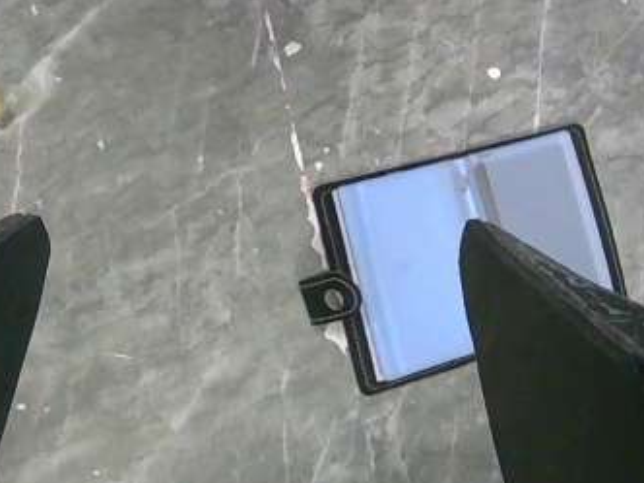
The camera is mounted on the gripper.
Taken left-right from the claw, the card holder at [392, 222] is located 5.2 centimeters right.
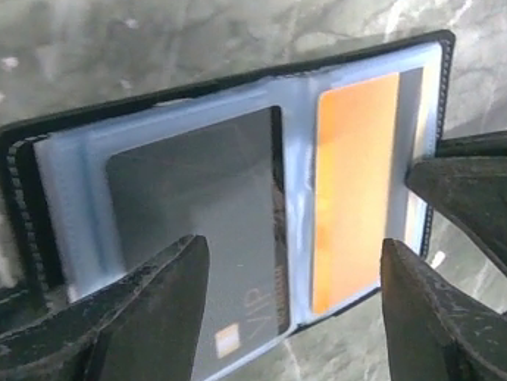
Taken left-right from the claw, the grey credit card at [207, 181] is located 3.2 centimeters left.
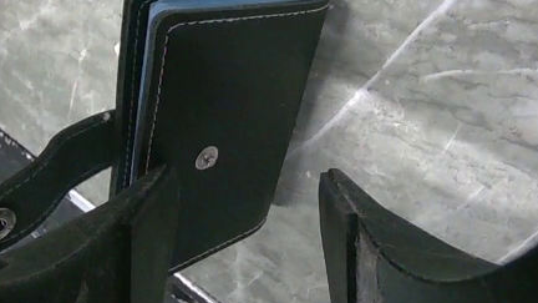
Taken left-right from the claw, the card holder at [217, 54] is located 1.1 centimeters left.
